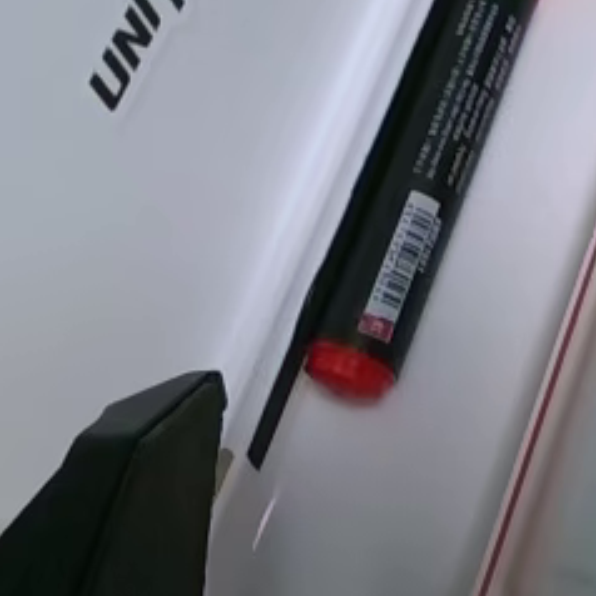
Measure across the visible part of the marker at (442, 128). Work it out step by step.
Physical size ≈ 1.6 cm
Endpoints: (405, 114), (482, 143)
Apparent size = √((482 - 405)² + (143 - 114)²) = 82 px
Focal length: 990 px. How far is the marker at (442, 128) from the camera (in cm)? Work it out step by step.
Distance = focal length · physical size / apparent size = 990 · 1.6 / 82 = 19.3 cm
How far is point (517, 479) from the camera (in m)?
0.18
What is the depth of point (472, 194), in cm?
19.7
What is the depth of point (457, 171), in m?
0.19
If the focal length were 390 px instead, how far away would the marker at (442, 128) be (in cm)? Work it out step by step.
Distance = focal length · physical size / apparent size = 390 · 1.6 / 82 = 7.6 cm
